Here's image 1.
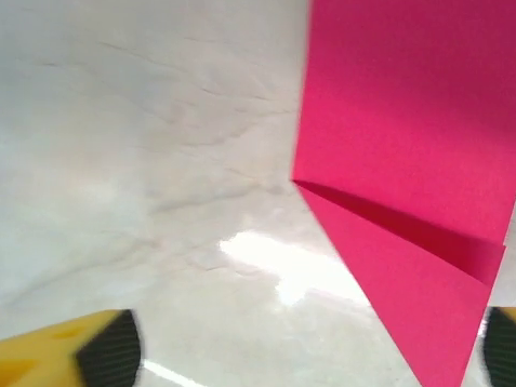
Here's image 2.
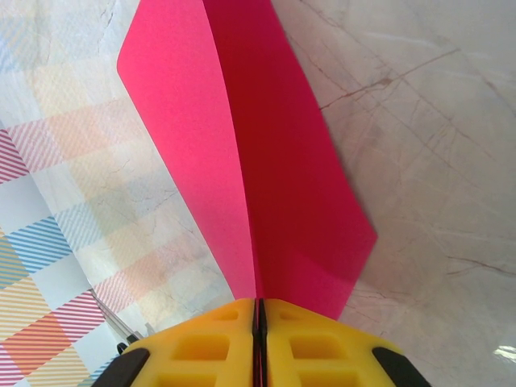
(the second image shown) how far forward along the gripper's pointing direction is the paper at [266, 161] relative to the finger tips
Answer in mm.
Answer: 17 mm
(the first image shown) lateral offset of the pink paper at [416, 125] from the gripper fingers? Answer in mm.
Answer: right: 45 mm
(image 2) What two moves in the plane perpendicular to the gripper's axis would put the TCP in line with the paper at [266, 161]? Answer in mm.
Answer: right: 2 mm, up: 41 mm
